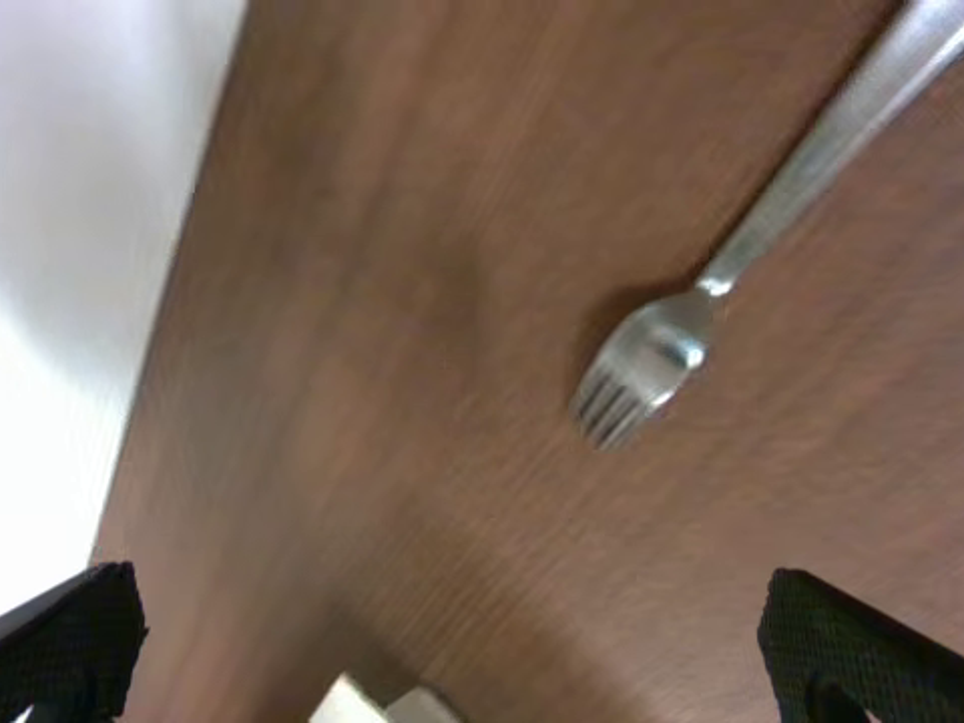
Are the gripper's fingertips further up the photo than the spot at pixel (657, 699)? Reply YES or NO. YES.
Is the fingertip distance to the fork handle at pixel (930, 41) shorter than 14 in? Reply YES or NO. YES.
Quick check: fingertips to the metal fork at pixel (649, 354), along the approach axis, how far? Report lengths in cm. Around 12.7 cm.
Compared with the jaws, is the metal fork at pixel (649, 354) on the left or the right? Right.
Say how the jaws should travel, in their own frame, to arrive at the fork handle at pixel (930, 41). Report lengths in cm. 12.4 cm right, then 7.7 cm up, then 11.4 cm forward.
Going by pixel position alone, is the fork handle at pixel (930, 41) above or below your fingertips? Above.
